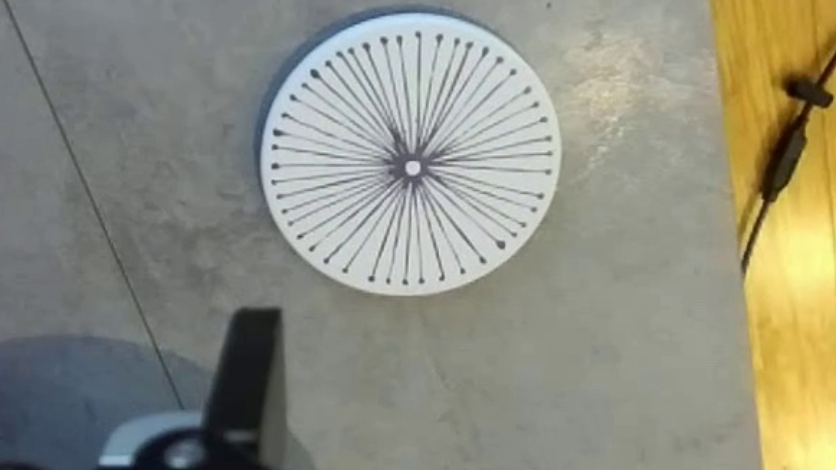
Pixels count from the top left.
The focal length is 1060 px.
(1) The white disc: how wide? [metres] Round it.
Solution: 0.10
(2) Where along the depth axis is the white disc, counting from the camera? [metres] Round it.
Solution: 0.37
